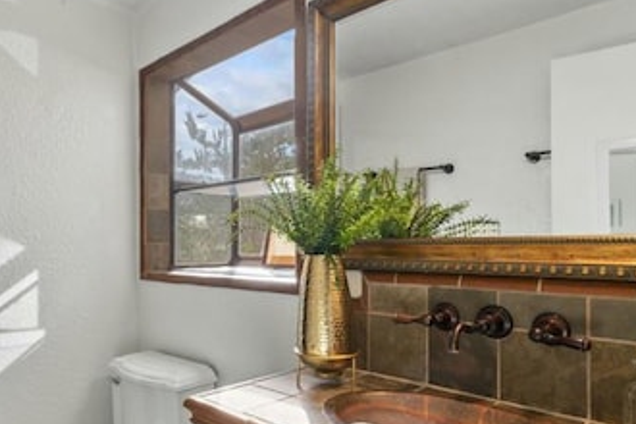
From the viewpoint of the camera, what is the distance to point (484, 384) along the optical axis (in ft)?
3.70

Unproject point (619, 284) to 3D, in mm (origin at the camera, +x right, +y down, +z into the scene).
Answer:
(515, 134, 1012)

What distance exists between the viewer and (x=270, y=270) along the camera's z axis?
70.7 inches

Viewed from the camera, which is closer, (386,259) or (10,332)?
(386,259)

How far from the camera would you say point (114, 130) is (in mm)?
1983

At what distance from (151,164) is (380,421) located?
1405mm

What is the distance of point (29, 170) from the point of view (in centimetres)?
168

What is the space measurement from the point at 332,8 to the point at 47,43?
1.14 metres

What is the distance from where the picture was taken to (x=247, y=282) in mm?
1588

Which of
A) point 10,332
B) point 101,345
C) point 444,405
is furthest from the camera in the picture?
point 101,345

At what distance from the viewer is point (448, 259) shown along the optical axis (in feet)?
3.88

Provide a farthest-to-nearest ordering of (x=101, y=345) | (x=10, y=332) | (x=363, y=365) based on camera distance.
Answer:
(x=101, y=345)
(x=10, y=332)
(x=363, y=365)

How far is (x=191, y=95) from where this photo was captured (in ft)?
6.69

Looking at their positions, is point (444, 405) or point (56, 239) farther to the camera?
point (56, 239)

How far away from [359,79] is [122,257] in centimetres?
124

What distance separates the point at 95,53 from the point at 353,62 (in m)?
1.18

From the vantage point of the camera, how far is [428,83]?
4.16 ft

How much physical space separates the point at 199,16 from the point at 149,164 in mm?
617

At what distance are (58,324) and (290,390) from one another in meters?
1.14

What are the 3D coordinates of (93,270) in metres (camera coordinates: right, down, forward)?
(-0.93, 0.24, 1.87)

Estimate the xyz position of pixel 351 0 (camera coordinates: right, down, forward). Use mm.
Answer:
(68, -544, 1368)

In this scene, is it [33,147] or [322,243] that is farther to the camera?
[33,147]

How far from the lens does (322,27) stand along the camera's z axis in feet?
4.67
